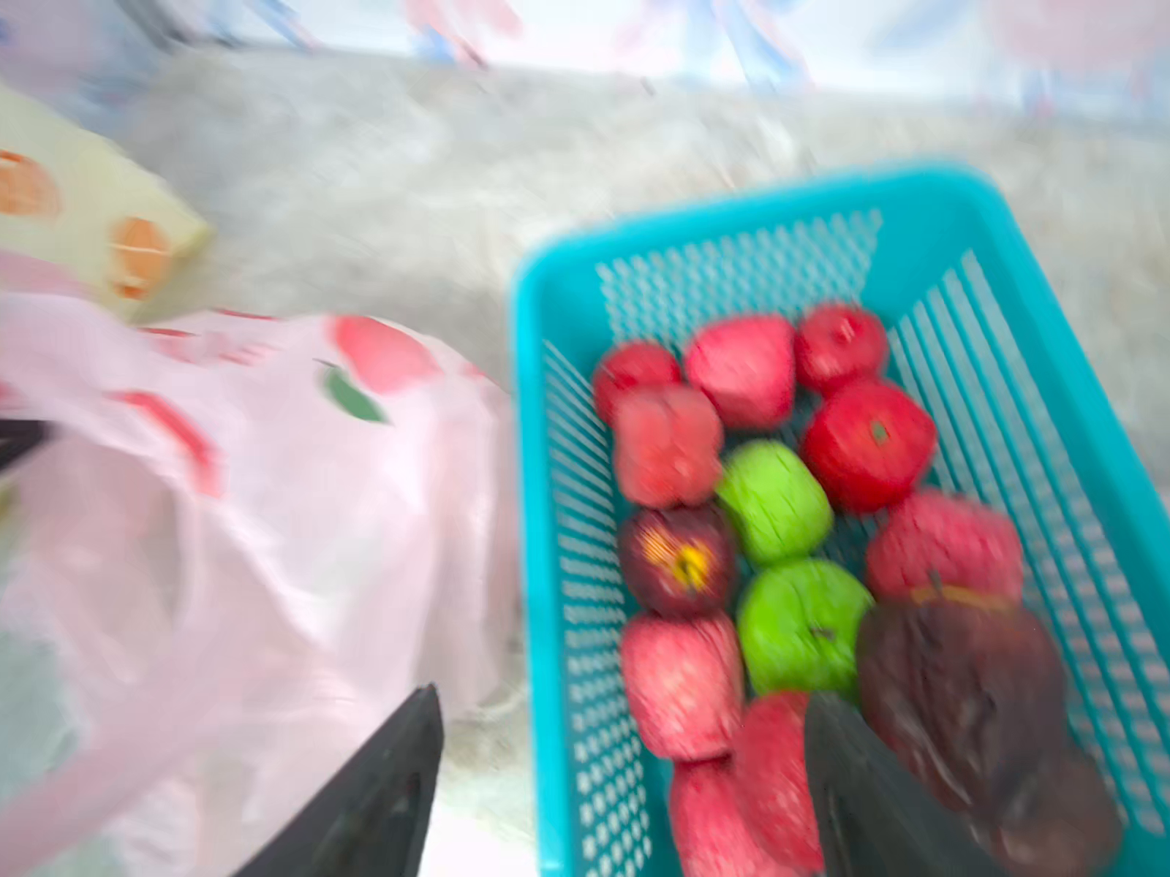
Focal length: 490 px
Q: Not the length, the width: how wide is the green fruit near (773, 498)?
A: 1.9 in
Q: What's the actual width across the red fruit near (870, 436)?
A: 2.6 in
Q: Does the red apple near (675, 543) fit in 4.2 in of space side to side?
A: yes
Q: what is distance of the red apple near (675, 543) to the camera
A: 9.6 in
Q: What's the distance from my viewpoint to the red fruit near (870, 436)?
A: 10.3 in
